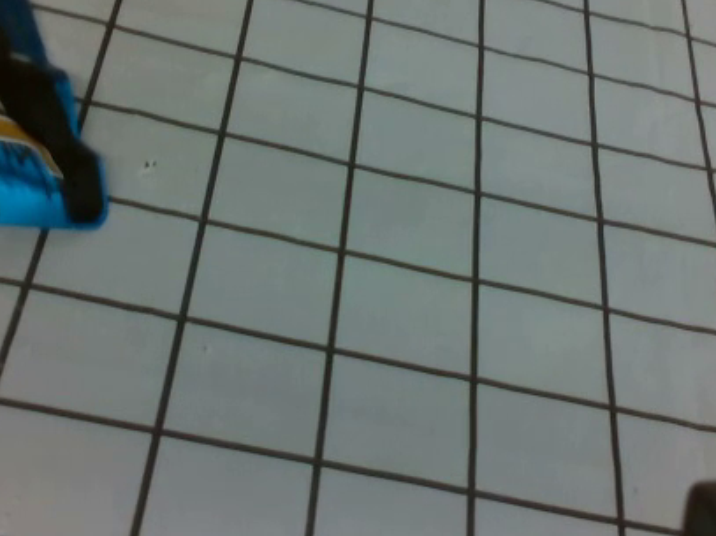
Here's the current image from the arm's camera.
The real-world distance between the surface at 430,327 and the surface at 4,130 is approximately 0.150 metres.
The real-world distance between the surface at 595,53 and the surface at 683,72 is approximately 0.041 metres.
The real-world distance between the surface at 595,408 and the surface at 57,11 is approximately 0.240 metres.
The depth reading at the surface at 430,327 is 0.358 metres.
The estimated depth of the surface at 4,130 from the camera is 0.327 metres.
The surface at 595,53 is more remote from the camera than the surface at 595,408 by 0.105 metres.
